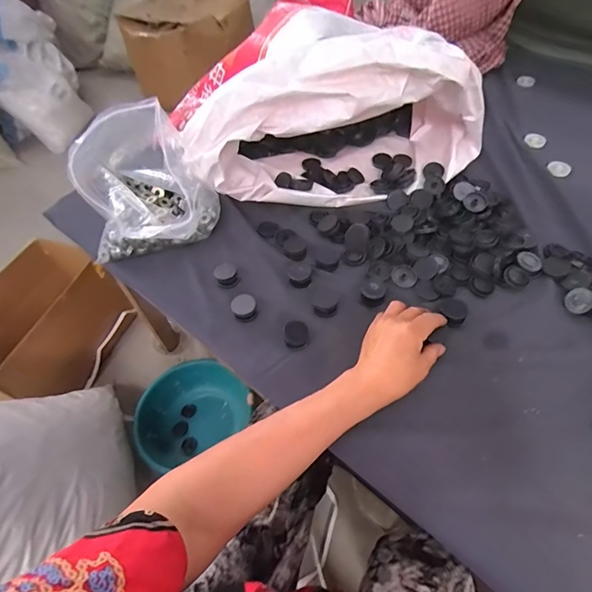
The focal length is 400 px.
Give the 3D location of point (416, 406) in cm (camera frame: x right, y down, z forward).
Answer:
(13.1, 12.1, 43.5)

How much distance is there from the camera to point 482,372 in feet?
1.532

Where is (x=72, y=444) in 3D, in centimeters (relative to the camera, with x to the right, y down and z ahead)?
(-37.4, 24.9, 66.9)

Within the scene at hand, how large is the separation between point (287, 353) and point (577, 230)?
0.467 meters

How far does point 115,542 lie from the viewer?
0.276 meters

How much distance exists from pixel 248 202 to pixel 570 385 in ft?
1.624

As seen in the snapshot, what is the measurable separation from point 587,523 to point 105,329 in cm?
101.5

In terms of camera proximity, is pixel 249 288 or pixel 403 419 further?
pixel 249 288

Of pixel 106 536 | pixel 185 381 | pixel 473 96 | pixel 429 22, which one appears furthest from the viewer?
pixel 185 381

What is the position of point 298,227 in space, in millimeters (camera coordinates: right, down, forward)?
(4, -108, 625)

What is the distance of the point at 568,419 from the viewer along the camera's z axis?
0.428 m

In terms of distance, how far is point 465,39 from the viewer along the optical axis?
79.6cm

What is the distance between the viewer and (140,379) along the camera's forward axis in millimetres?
1041

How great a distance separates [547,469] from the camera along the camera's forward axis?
0.400 meters

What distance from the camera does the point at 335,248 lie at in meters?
0.601

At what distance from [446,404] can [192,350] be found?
2.500ft

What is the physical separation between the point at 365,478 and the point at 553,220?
19.02 inches

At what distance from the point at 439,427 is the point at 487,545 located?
10.9 cm

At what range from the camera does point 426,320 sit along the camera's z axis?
17.47 inches

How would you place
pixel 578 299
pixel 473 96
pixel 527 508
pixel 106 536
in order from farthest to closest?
1. pixel 473 96
2. pixel 578 299
3. pixel 527 508
4. pixel 106 536

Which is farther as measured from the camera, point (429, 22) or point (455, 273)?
point (429, 22)

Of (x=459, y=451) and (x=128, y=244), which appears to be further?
(x=128, y=244)

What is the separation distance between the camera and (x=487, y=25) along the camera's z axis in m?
0.785
